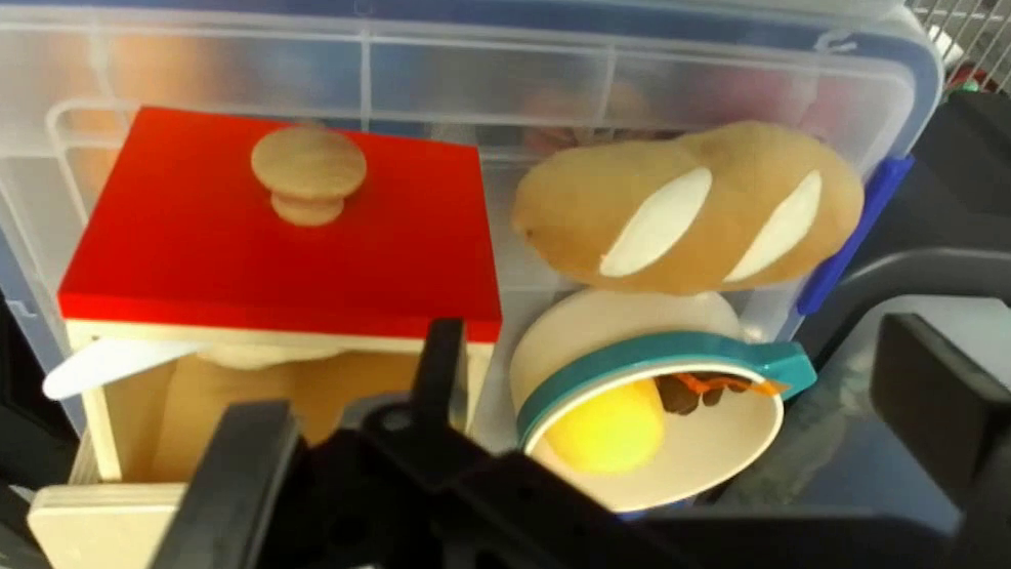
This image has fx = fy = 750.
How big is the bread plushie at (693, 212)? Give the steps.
True span ≈ 13.0 cm
Edges: (525, 239), (861, 187)
Apparent span = sqrt((861 - 525)^2 + (239 - 187)^2) = 340 px
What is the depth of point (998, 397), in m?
0.126
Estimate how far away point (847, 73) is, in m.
0.288
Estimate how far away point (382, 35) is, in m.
0.250
